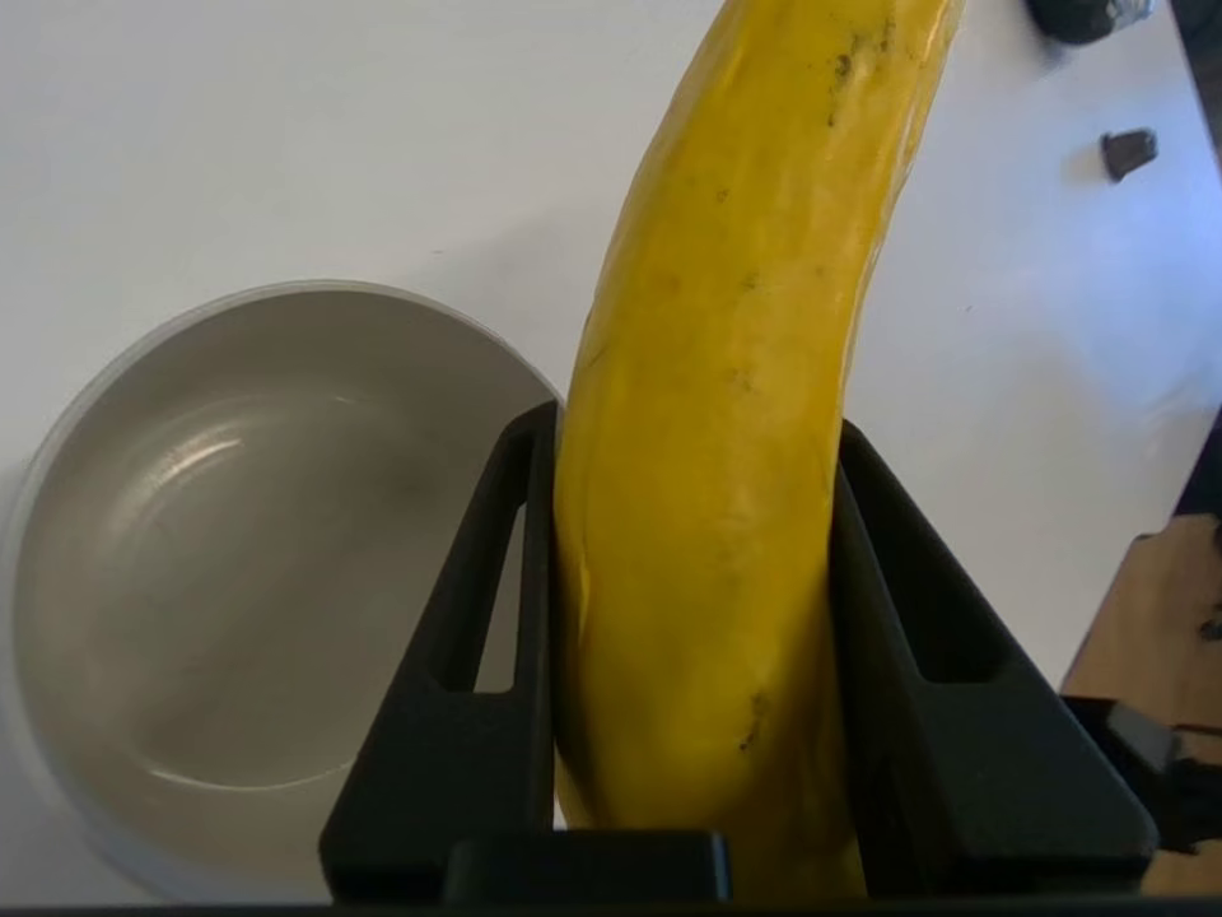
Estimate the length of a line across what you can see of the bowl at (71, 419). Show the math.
Actual span ≈ 10.7 cm
Edge pixels: (99, 852), (360, 284)
Span in the image = √((360 − 99)² + (852 − 284)²) = 625 px
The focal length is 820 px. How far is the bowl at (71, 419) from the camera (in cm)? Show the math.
Depth = focal length × actual span ÷ span in the image = 820 × 10.7 ÷ 625 = 14.0 cm
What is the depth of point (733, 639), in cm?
8.1
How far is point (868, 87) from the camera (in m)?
0.085
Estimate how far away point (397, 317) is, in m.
0.176
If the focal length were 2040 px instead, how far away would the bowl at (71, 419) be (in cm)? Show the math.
Depth = focal length × actual span ÷ span in the image = 2040 × 10.7 ÷ 625 = 34.9 cm
